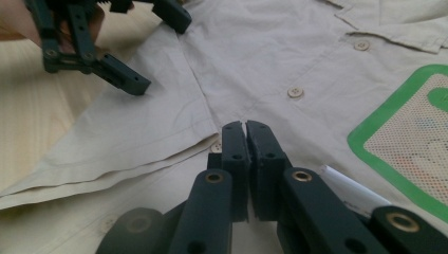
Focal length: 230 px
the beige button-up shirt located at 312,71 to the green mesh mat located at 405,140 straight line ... 3 inches
